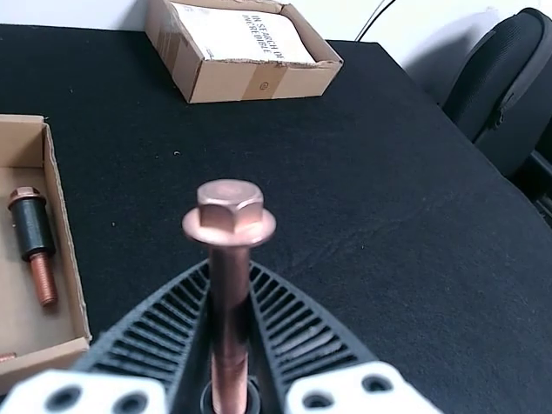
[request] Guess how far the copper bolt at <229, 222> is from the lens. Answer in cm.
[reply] 8.7 cm.
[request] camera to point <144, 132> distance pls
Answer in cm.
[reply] Roughly 34.1 cm from the viewpoint.
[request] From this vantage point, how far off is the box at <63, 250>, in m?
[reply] Approximately 0.236 m.
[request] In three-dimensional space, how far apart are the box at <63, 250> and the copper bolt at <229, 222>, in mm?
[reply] Just about 190 mm.
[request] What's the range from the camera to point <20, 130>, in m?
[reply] Roughly 0.249 m.
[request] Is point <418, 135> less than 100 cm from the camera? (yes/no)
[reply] yes
